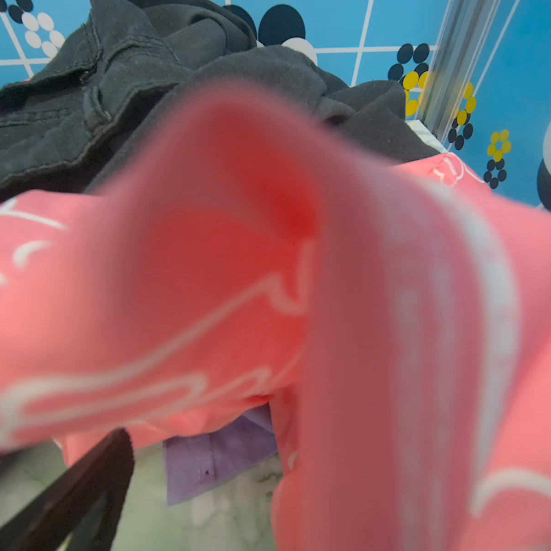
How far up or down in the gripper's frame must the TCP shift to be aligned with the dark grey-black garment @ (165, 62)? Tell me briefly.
Move the gripper 105 mm up.
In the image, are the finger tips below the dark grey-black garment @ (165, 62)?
Yes.
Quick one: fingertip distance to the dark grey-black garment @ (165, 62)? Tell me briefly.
176 mm from the fingertips.
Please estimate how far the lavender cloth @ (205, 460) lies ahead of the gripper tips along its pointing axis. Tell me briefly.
36 mm forward.
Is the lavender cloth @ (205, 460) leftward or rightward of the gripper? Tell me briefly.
Looks like left.
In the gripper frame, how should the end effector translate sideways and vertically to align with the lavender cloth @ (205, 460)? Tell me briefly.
Move 36 mm left and 64 mm down.
